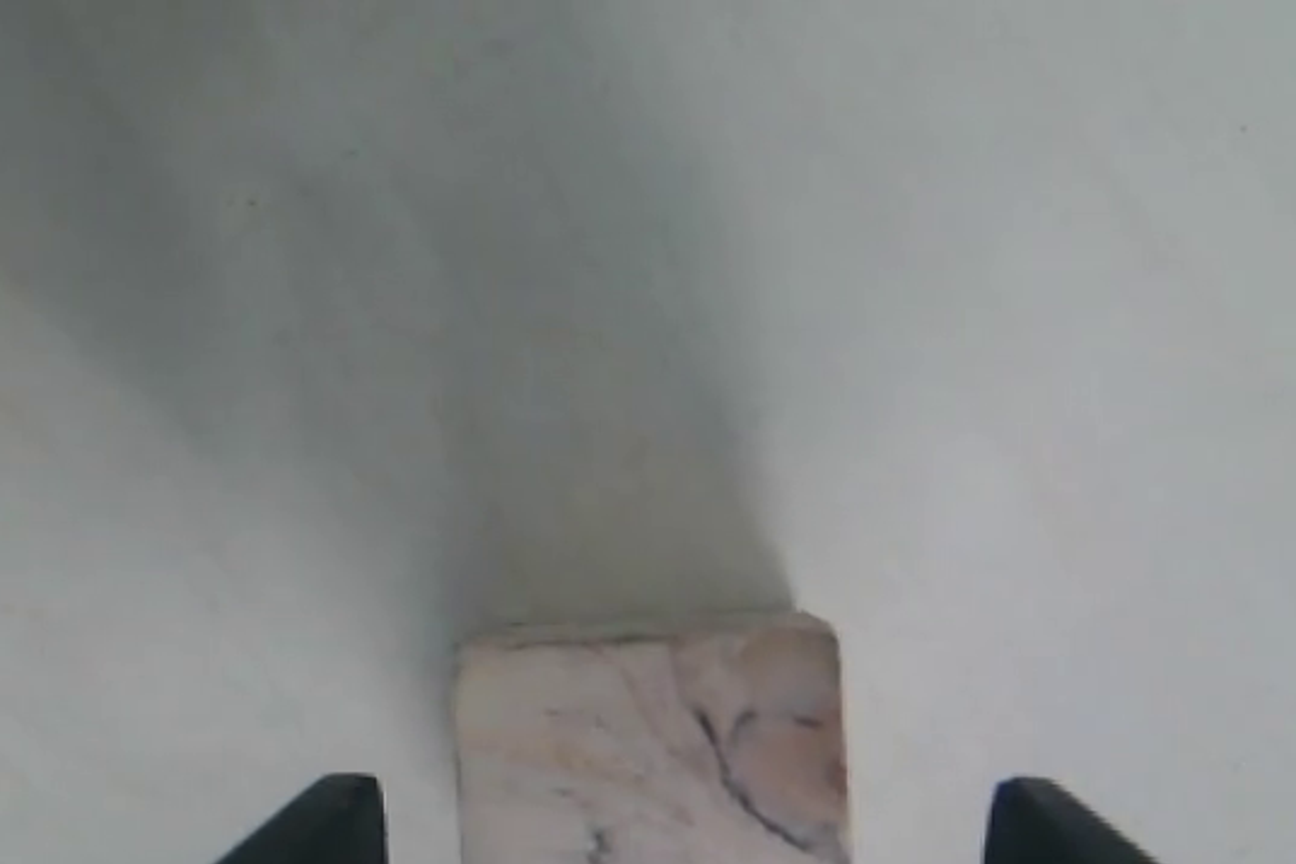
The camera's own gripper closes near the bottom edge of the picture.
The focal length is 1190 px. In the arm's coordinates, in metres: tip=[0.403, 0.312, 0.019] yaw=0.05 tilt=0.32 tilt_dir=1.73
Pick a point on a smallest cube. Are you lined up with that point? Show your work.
Smallest cube: at (655, 819)
Spot straight below the gripper: (676, 847)
Gap right in the image ≈ -0.002 m
Gap up in the image ≈ 0.002 m
Image right, in the arm's axes = (cos(yaw), sin(yaw)) = (cos(0.05), sin(0.05)) = (0.999, 0.050)
Image up, in the arm's axes = (-sin(yaw), cos(yaw)) = (-0.050, 0.999)
Move = gap right × image right + gap up × image up = -0.002 × (0.999, 0.050) + 0.002 × (-0.050, 0.999) = (-0.002, 0.002) m
Target = tip + move = (0.403, 0.312) + (-0.002, 0.002) = (0.401, 0.314) m
Length of the move = √((-0.002)² + 0.002²) = 0.003 m
Lined up (within 0.02 m)? 0.003 < 0.02, so yes
